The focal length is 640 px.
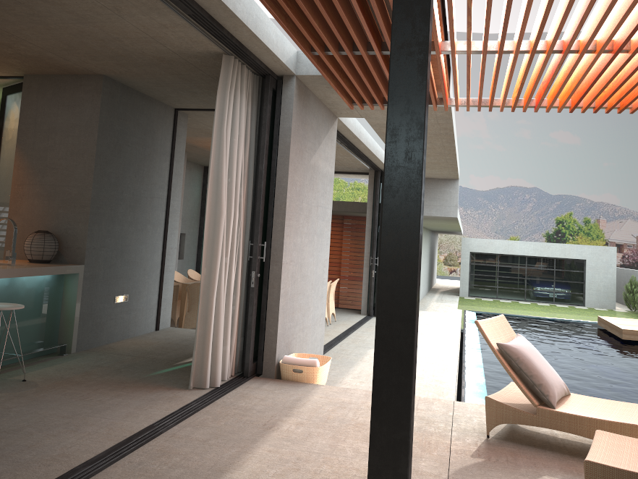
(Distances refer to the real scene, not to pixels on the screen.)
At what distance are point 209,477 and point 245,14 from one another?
3.23 meters

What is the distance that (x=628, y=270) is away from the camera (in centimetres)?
3118

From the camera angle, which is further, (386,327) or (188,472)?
(188,472)

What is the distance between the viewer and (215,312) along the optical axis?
18.7 ft

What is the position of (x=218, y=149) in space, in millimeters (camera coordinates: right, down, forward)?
(-899, -800, 5627)

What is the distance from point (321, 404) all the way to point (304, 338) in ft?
6.40

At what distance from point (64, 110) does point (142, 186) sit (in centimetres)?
137

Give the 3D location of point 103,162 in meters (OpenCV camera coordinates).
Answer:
(-2.36, -0.84, 6.90)

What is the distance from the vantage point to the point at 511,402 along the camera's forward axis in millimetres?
4913

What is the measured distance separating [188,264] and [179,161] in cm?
725

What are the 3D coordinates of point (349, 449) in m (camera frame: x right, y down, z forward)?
(0.20, 1.37, 4.38)

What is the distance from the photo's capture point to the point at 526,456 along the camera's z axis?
14.8ft

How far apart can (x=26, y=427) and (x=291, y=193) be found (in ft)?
10.3

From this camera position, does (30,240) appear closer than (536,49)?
No

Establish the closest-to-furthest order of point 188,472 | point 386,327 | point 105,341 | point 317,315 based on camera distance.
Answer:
1. point 386,327
2. point 188,472
3. point 105,341
4. point 317,315

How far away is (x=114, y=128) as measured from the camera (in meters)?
7.06

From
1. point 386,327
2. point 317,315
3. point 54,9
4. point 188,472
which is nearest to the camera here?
point 386,327

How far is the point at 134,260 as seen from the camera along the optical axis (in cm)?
777

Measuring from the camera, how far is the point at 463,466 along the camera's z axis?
4216 mm

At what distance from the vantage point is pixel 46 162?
688 cm

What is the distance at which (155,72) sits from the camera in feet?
21.4

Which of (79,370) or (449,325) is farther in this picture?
(449,325)

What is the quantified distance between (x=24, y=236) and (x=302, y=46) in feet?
13.3
